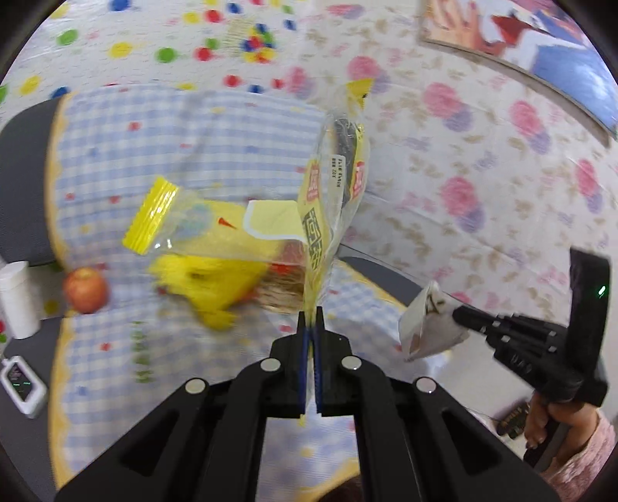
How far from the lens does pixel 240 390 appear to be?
0.061m

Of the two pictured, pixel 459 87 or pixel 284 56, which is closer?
pixel 459 87

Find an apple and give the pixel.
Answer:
[86,290]

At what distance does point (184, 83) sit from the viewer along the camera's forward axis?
39.9 centimetres

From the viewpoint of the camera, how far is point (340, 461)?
183mm

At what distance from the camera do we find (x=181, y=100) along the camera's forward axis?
0.277 metres

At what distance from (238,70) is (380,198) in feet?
1.865

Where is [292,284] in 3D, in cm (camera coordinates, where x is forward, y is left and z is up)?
(35.0, 2.3, -3.5)

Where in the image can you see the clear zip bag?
(328,185)

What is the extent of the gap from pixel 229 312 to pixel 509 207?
0.689 meters

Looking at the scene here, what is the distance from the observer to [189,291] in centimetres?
26.9

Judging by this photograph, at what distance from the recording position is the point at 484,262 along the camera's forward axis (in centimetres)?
53.0

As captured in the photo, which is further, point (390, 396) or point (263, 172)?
point (263, 172)

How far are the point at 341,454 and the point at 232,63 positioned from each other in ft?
2.745

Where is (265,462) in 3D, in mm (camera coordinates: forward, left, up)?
(148, 37, -176)

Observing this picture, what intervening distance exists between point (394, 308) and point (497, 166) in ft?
1.568

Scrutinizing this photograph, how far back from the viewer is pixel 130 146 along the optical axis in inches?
9.75

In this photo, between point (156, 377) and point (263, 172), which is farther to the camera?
point (263, 172)

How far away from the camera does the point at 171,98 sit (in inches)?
10.40
